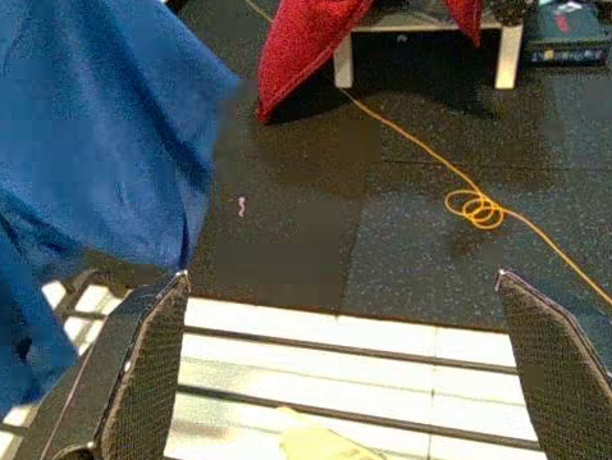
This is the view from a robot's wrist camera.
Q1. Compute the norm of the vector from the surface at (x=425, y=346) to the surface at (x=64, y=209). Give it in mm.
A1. Approx. 696 mm

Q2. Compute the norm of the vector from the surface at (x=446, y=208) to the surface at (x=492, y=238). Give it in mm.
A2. Approx. 121 mm

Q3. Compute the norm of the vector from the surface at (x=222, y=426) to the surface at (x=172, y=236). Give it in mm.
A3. Approx. 524 mm

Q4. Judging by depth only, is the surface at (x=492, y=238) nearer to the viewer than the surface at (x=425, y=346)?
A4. No

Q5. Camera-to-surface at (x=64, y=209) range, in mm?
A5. Approx. 373 mm

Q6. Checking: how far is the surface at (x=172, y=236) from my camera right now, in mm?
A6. Approx. 432 mm

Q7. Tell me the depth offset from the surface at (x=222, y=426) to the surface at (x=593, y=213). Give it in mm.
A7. Approx. 219 mm

